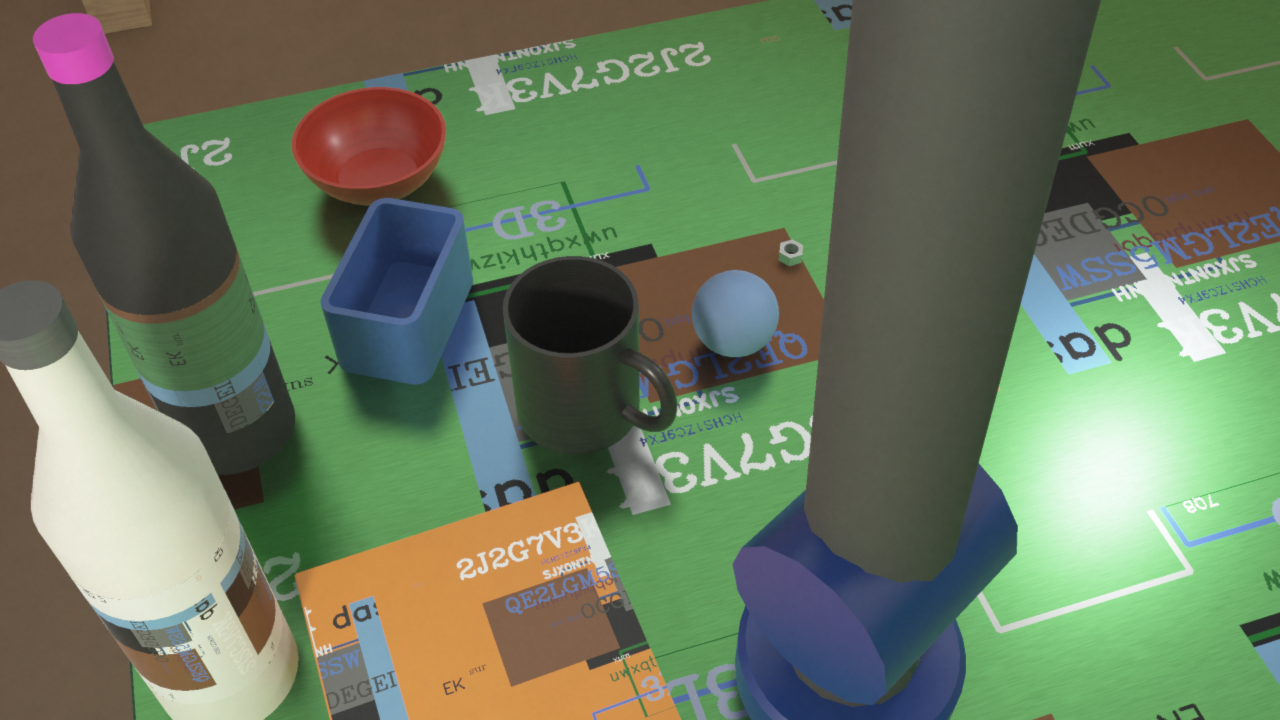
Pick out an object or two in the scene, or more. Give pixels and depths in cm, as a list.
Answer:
- mug (582,383): 73.9 cm
- ball (735,313): 80.1 cm

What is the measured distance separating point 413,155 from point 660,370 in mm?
334

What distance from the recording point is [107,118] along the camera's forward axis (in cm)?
60.0

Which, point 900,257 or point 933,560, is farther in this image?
point 933,560

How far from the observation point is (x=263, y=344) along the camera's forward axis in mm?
745

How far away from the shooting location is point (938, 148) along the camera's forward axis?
0.375 m

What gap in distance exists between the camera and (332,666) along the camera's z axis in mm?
676

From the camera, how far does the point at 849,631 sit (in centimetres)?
55.5

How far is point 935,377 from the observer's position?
1.481 feet

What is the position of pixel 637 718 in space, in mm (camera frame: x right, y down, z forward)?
(-1, 185, 656)

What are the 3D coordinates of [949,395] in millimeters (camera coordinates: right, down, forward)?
(112, 13, 460)

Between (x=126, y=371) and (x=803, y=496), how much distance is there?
48.4 cm

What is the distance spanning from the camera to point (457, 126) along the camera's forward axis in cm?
99.2

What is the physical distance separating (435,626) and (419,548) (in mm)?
51

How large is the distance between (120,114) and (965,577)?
0.450m

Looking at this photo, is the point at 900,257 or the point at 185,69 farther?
the point at 185,69

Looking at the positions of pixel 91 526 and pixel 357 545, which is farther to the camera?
pixel 357 545

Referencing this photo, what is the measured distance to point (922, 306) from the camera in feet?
1.396
